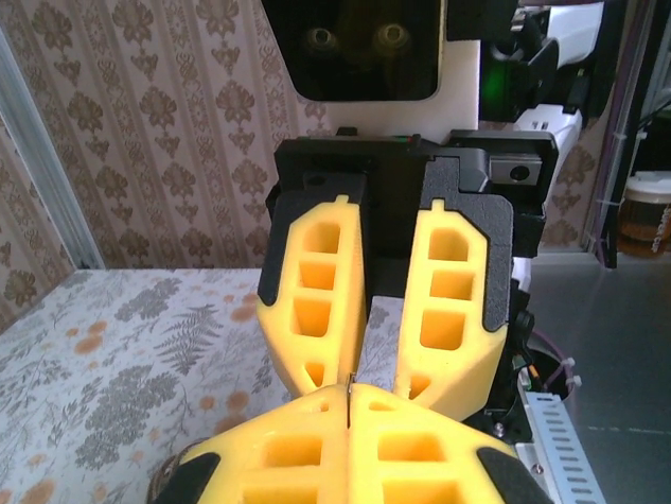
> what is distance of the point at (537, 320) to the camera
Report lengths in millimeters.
Roughly 599 mm
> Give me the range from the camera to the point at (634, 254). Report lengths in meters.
Roughly 0.705 m
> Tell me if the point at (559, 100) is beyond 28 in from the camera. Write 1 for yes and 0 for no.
0
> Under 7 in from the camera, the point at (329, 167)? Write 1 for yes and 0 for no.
1
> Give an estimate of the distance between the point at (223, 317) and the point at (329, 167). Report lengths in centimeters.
Roughly 57.6 cm
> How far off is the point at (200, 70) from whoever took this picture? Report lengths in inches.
Roughly 26.7 in
